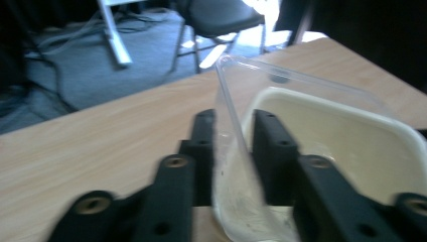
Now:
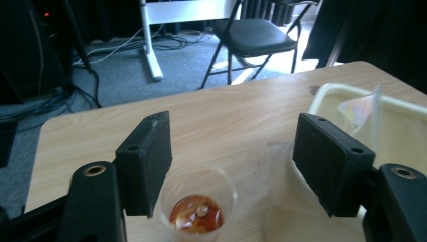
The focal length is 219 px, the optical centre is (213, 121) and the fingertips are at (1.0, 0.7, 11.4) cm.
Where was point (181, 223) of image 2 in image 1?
out of view
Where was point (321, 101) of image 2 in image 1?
[259, 105]
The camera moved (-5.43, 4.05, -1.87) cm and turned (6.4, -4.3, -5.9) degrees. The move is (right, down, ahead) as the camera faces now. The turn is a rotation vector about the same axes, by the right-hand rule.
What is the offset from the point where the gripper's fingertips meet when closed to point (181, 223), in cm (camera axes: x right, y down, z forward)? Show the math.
Match in image 1: out of view, so can't triangulate
Depth by eye ≈ 22.2 cm
Right of the camera = (x - centre x) * depth / focal length = (181 - 213) * 22.2 / 219 = -3.2 cm
Down from the camera = (y - centre y) * depth / focal length = (223 - 121) * 22.2 / 219 = 10.3 cm
Offset = (right, down, depth) - fingertips = (-3.2, 10.3, 22.2) - (1.0, 0.7, 11.4) = (-4.2, 9.6, 10.8) cm
Between the fingers? no
